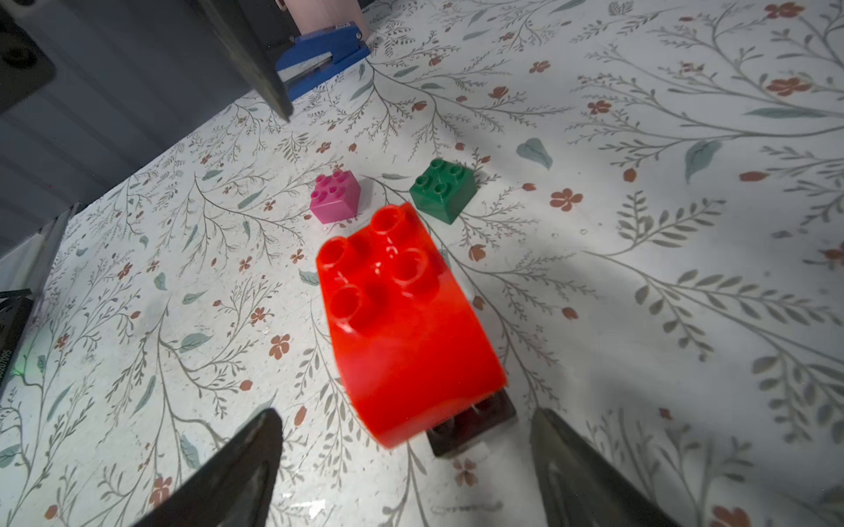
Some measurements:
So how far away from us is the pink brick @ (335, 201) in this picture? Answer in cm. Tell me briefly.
The range from the camera to the pink brick @ (335, 201) is 22.5 cm.

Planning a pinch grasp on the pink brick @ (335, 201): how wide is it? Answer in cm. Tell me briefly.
Edge to edge, the pink brick @ (335, 201) spans 4.1 cm.

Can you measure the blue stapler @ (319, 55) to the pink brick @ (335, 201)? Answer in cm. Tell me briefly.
The 3D distance between the blue stapler @ (319, 55) and the pink brick @ (335, 201) comes to 28.1 cm.

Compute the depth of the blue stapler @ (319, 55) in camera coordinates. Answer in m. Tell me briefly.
In this image, the depth of the blue stapler @ (319, 55) is roughly 0.396 m.

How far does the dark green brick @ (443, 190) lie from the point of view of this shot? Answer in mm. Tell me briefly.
The depth of the dark green brick @ (443, 190) is 187 mm.

